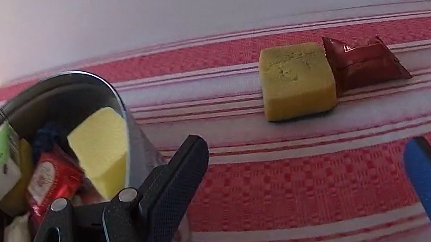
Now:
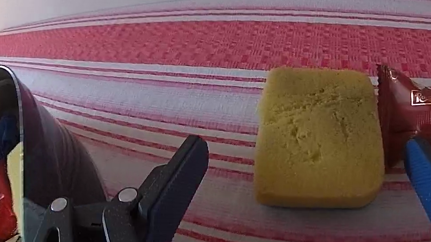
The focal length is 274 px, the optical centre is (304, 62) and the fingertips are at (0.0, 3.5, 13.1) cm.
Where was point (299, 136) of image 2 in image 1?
[284, 72]
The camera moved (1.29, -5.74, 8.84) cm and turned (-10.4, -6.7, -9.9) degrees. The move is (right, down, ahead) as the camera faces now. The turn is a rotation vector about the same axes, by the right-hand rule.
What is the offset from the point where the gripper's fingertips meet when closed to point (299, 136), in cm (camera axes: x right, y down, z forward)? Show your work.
Same point in image 1: (284, 72)
Lens distortion: small
Corrected for the turn = (284, 72) rotated by (10.4, 6.7, 9.9) degrees = (319, 21)
Disparity in y = 21 − 136 = -115 px
Pixels from centre = 21 − 62 = -41 px
Depth = (focal length × move down − pixels from centre × move ahead) / disparity = (274 × (-5.74) − (-41) × 8.84) / (-115) = (-1572.76 − (-362.44)) / (-115) = -1210.32 / (-115) = 10.5 cm
Right of the camera = (x − centre x) × depth / focal length = (299 − 304) × 10.5 / 274 = -0.2 cm
Down from the camera = (y − centre y) × depth / focal length = (136 − 62) × 10.5 / 274 = 2.8 cm
Offset = (right, down, depth) − fingertips = (-0.2, 2.8, 10.5) − (0.0, 3.5, 13.1) = (-0.2, -0.7, -2.6) cm
Between the fingers? maybe
